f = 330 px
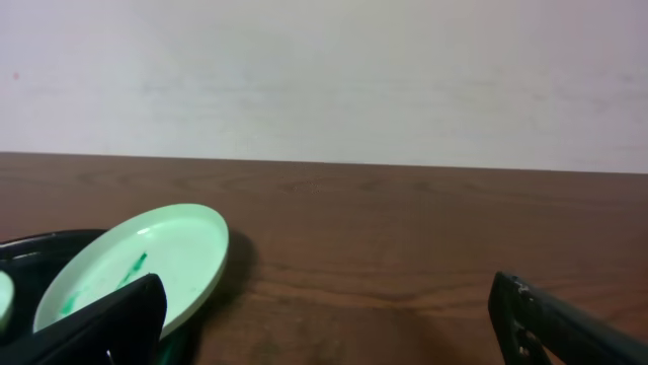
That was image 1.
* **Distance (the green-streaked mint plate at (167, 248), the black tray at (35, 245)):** 18.3 cm
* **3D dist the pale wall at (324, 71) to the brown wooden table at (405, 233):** 30.6 cm
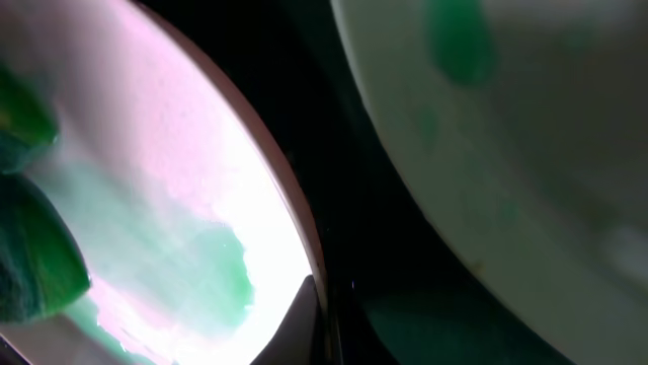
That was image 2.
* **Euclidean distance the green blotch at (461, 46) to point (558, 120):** 2.4 cm
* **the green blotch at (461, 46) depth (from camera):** 6.6 cm
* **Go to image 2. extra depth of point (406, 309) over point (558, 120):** 2.7 cm
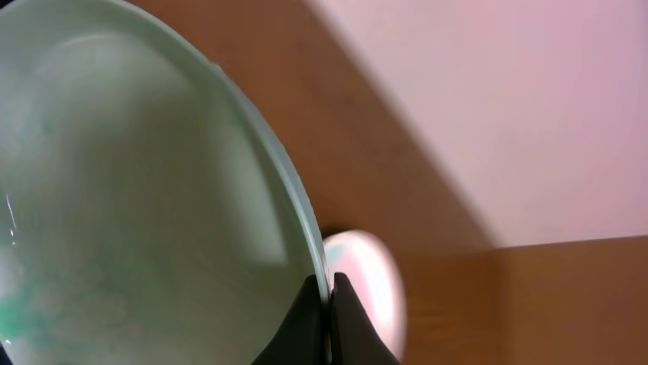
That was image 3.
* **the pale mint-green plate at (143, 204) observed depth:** 13.9 cm
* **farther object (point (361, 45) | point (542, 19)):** point (361, 45)
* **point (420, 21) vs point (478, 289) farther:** point (478, 289)
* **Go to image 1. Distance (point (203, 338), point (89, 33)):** 58.9 cm
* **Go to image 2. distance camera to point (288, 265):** 9.4 cm
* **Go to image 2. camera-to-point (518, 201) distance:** 7.0 cm
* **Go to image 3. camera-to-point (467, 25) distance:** 45.7 cm
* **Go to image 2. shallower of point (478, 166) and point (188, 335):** point (478, 166)
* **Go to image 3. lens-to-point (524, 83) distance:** 50.6 cm
